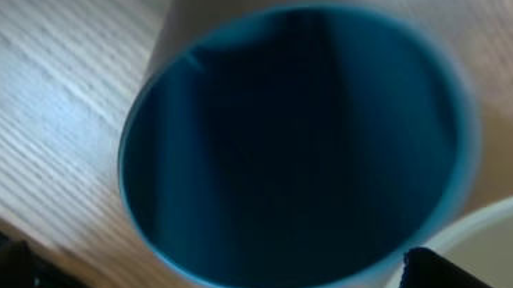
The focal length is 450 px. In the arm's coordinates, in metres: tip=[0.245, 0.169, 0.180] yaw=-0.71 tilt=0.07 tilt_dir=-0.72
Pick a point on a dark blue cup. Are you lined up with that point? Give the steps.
Dark blue cup: pixel (298, 159)
Going straight down, the gripper lands at: (197, 18)
Offset right in the image ≈ 0.038 m
Offset up in the image ≈ -0.028 m
Image right, in the arm's axes = (cos(yaw), sin(yaw)) = (cos(-0.71), sin(-0.71)) = (0.758, -0.652)
Image up, in the arm's axes = (-sin(yaw), cos(yaw)) = (0.652, 0.758)
Move = offset right × image right + offset up × image up = 0.038 × (0.758, -0.652) + (-0.028) × (0.652, 0.758) = (0.011, -0.046) m
New position = tip + move = (0.245, 0.169) + (0.011, -0.046) = (0.256, 0.123) m
Distance to move = √(0.011² + (-0.046)²) = 0.047 m
Lined up (within 0.02 m)? 0.047 ≥ 0.02, so no
